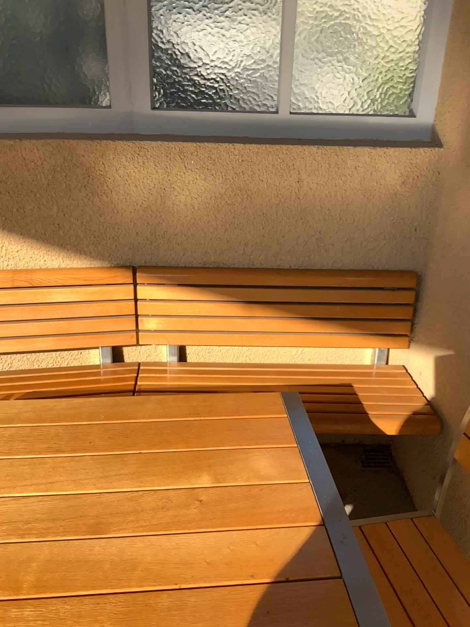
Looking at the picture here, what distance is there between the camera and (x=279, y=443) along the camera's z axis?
3.89 feet

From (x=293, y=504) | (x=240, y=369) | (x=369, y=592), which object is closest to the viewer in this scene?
(x=369, y=592)

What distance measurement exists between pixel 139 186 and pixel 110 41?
0.50 m

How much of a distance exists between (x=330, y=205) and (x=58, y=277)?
40.7 inches

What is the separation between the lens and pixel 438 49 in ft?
6.03

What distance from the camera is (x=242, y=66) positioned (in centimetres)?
190

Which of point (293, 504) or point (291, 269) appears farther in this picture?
point (291, 269)

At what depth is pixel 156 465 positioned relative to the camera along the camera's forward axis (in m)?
1.10

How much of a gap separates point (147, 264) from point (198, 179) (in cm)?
38

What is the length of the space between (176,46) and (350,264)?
102cm

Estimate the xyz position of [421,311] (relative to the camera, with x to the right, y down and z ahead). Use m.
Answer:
(0.72, 0.00, 2.03)

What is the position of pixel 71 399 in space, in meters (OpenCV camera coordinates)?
(-0.42, 0.22, 1.33)

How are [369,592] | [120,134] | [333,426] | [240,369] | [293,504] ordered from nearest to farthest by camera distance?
1. [369,592]
2. [293,504]
3. [333,426]
4. [120,134]
5. [240,369]

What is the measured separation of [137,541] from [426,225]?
154cm

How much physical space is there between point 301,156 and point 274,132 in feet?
0.52

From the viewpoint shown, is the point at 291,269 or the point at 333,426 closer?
the point at 333,426

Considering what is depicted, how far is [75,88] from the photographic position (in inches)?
74.8

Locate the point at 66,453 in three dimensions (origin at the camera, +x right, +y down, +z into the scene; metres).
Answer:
(-0.36, 0.30, 1.12)

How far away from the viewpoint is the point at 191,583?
2.78 feet

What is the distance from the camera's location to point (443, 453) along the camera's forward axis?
1.75m

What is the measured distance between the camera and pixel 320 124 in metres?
1.95

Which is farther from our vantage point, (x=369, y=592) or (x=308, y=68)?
(x=308, y=68)

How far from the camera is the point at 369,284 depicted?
6.56ft
